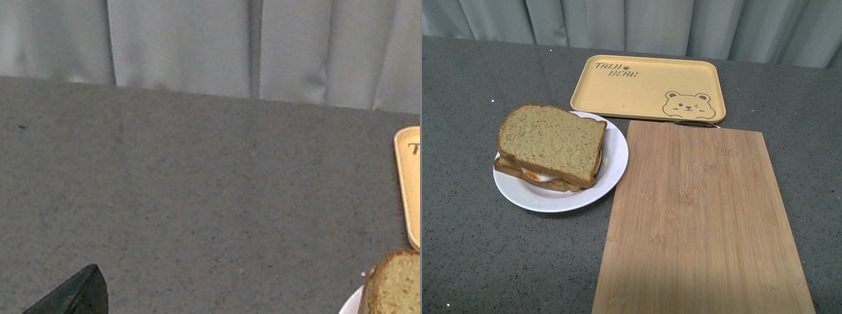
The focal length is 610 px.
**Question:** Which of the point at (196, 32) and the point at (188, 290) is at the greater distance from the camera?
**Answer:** The point at (196, 32).

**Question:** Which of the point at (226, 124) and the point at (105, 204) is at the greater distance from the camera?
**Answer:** The point at (226, 124).

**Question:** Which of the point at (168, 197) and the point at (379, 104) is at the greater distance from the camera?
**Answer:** The point at (379, 104).

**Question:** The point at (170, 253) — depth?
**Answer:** Approx. 52.5 cm.

